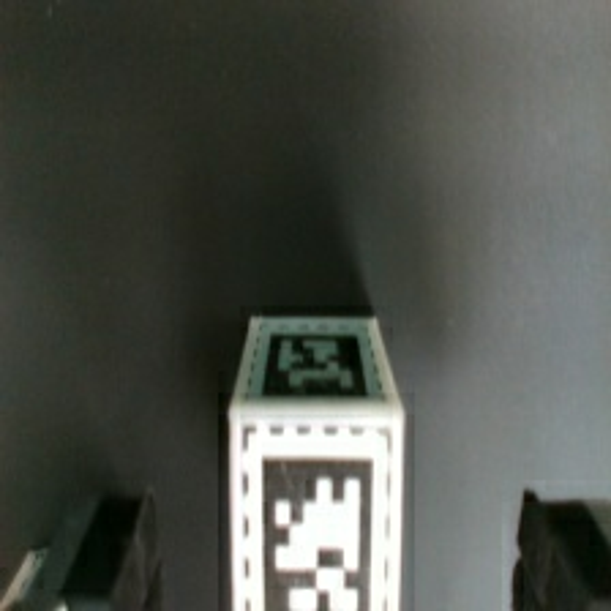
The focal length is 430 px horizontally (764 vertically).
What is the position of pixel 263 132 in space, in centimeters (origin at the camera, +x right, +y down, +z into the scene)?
(-1.1, -2.1, 9.7)

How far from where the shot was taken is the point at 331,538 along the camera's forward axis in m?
0.079

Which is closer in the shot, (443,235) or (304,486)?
(304,486)

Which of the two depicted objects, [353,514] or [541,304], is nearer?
[353,514]

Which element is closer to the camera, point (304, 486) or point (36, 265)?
point (304, 486)

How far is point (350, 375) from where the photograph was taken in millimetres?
86

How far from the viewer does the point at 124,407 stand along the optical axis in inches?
4.22

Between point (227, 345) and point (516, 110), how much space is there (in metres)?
0.073

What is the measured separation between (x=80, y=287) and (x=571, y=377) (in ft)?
0.392

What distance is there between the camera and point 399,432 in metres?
0.076

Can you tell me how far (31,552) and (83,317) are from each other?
1.60 inches

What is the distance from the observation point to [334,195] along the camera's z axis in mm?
100

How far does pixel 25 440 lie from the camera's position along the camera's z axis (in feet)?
0.356

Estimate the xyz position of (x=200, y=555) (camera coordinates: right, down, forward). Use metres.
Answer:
(-0.029, 0.038, 0.114)

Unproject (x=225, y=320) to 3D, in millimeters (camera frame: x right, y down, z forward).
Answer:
(-21, 3, 104)

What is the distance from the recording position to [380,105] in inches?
3.81

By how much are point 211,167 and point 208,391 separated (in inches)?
1.22

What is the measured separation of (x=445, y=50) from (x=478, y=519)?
0.219 feet

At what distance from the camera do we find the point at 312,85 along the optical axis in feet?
0.315

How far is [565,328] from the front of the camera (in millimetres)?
105

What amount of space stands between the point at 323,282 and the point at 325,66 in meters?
0.028
